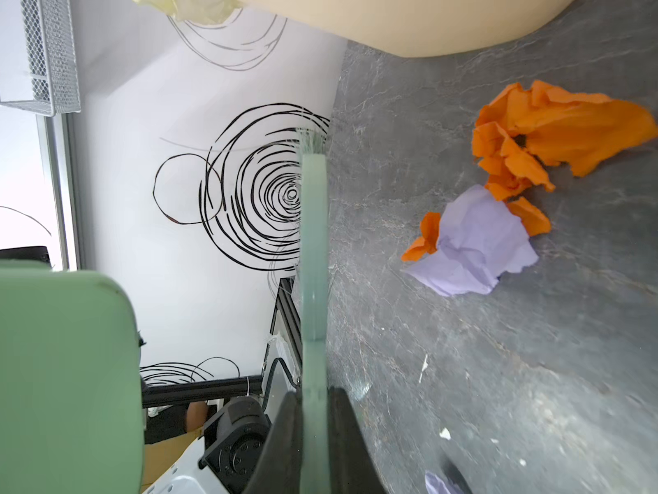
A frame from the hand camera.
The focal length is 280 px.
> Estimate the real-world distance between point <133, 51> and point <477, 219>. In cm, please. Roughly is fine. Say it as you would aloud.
Forty-nine centimetres
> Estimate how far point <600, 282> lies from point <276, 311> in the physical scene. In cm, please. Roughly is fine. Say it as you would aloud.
Fifty-eight centimetres
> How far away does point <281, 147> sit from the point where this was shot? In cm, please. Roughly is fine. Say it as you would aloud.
Fifty-one centimetres
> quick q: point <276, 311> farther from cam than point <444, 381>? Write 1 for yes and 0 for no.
1
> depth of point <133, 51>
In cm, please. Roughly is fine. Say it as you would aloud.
Thirty-eight centimetres
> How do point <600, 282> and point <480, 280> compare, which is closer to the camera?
Point <600, 282>
